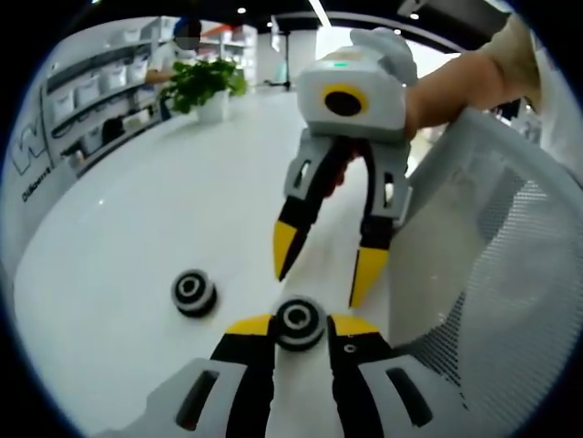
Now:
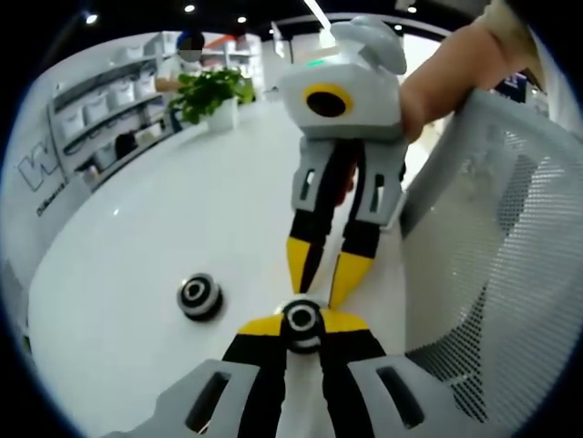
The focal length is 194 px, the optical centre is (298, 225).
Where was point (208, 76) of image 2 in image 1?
[202, 65]
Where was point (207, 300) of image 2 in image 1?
[202, 297]
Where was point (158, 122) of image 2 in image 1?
[146, 108]
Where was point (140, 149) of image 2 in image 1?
[127, 135]
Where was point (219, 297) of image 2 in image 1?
[214, 293]
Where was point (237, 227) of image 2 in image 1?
[228, 223]
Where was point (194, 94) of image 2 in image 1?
[187, 83]
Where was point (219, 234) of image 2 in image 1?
[210, 229]
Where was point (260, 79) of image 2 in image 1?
[253, 72]
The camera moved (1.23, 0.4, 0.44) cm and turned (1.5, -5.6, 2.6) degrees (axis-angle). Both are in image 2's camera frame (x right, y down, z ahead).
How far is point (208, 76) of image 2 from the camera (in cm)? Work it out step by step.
Match in image 1: (202, 65)
Lens distortion: too large to triangulate
Depth ≈ 52.3 cm
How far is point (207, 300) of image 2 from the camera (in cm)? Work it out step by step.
Match in image 1: (202, 297)
Lens distortion: too large to triangulate
Depth ≈ 13.6 cm
